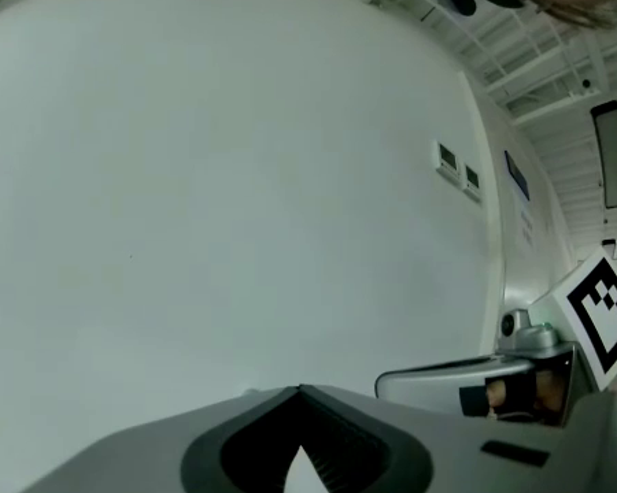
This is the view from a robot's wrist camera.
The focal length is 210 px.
In this photo, of the point at (x=342, y=166) and the point at (x=162, y=238), the one closer to the camera is the point at (x=162, y=238).
How much farther the point at (x=417, y=323) is than the point at (x=213, y=230) from the camera: 10.5 cm.
The real-world distance between the point at (x=211, y=370) and the point at (x=342, y=166) is approximately 37.2 cm.
